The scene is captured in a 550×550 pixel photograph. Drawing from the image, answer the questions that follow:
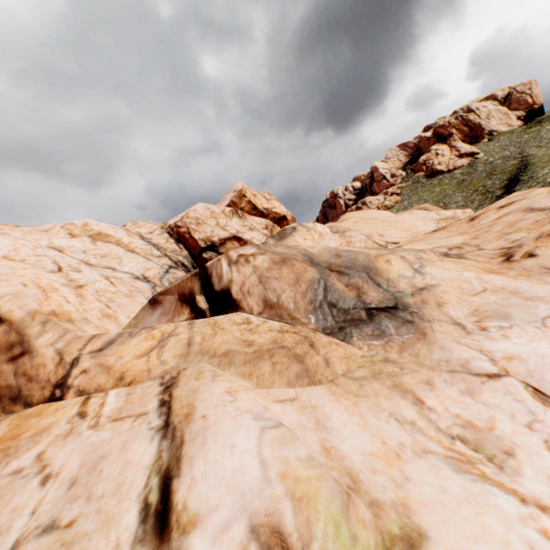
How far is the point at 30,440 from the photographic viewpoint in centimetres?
524

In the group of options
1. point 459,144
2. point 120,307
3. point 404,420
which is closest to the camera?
point 404,420

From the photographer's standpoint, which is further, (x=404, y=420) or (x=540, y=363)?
(x=540, y=363)

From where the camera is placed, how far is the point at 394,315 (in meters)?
8.84

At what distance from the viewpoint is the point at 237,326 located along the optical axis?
8414 millimetres

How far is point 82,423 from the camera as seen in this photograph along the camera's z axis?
17.8 ft

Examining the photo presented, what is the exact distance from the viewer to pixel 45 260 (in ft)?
42.1

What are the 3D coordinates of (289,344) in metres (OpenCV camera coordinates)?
(0.40, 1.97, 7.84)

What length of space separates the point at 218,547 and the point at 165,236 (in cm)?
2123

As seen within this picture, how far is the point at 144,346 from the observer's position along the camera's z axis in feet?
24.3

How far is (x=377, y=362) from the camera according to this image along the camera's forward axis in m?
7.52

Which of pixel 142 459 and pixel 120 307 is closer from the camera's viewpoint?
pixel 142 459

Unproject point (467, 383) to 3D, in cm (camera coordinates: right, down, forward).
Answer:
(446, 253, 639)

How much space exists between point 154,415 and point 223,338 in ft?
9.52

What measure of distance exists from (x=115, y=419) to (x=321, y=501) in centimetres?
400

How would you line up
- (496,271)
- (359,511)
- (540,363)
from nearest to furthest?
(359,511) → (540,363) → (496,271)

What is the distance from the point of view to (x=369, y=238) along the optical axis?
667 inches

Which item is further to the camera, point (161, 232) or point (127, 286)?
point (161, 232)

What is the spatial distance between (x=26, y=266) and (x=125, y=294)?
3954mm

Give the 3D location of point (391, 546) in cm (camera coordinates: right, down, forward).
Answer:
(156, 364, 368)

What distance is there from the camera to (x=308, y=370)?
738 cm

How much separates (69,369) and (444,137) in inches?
3685

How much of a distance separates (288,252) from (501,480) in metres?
7.98
